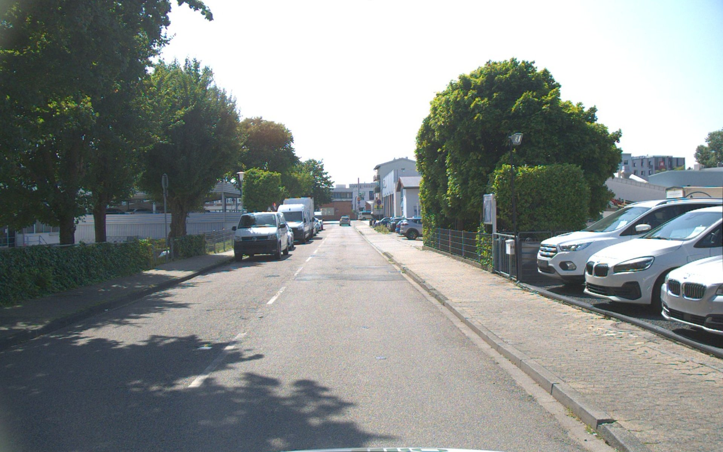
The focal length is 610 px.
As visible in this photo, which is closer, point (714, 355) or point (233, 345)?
point (714, 355)

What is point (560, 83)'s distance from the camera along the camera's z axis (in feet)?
66.2

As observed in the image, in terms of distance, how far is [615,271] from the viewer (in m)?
9.21

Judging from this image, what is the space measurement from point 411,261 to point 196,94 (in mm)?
11292

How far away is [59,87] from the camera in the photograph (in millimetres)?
10660

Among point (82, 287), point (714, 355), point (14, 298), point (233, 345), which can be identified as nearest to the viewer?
point (714, 355)

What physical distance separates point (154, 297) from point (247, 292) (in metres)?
2.05

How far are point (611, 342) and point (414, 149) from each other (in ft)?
67.3

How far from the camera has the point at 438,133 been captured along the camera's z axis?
73.8 ft

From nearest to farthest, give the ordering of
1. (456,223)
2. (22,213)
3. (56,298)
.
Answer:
(56,298), (22,213), (456,223)

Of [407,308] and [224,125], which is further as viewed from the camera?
[224,125]

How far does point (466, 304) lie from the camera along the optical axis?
11.0m

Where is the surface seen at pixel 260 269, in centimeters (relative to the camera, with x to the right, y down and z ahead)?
(-358, 152, 2034)

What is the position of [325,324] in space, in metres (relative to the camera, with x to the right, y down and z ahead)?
(-0.63, 1.48, 9.30)

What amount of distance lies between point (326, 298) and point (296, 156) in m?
54.4

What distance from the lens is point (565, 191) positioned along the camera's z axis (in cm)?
1647

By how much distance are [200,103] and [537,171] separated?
1485 cm

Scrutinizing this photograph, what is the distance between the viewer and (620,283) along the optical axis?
907 cm

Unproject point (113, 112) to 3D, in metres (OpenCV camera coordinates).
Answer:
(-7.15, -2.94, 17.13)

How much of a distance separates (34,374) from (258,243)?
18023 mm

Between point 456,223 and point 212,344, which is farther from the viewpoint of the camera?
point 456,223

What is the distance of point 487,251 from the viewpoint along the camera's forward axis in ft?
56.6

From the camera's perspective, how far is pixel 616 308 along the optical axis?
31.4 ft
